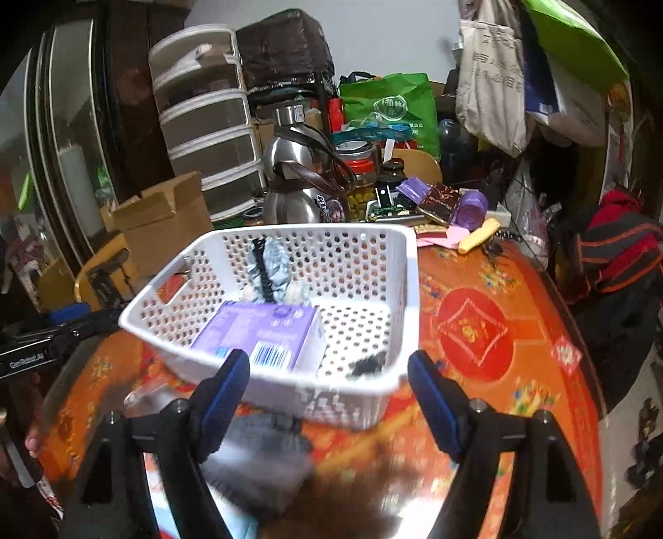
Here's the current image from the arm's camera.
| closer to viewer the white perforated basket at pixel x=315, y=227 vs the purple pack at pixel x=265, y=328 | The purple pack. |
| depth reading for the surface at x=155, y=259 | 0.498 m. |
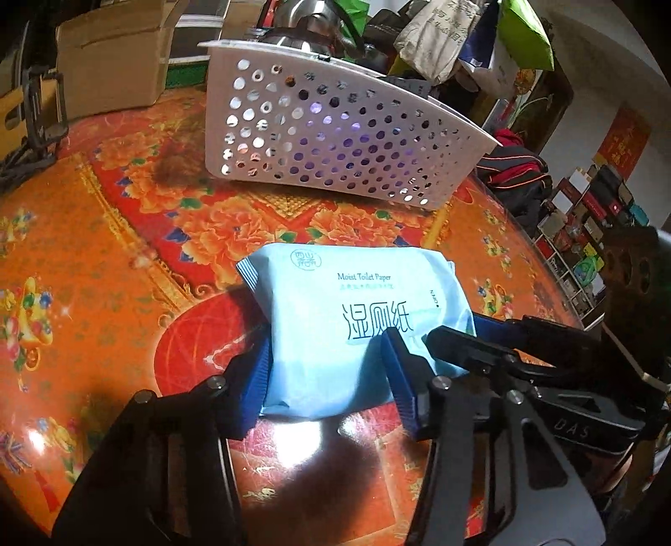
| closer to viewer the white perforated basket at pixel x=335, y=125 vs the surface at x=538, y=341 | The surface at x=538, y=341. |
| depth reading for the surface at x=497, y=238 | 0.339 m. |
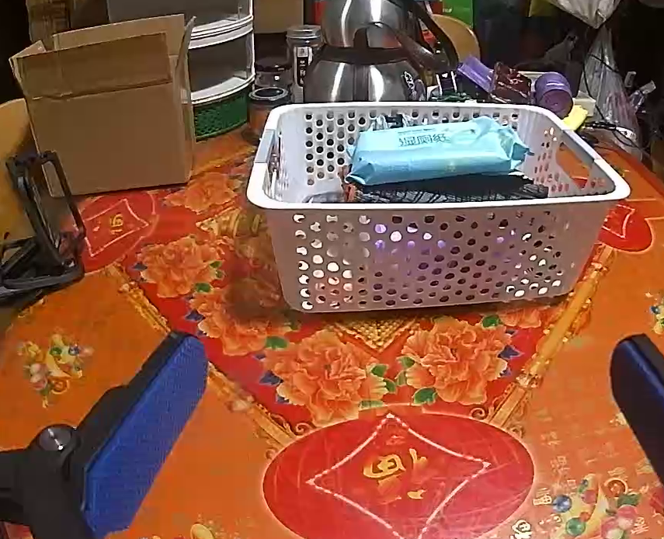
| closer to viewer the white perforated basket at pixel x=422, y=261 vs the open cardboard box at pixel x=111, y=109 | The white perforated basket. |
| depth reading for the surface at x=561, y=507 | 0.264 m. |
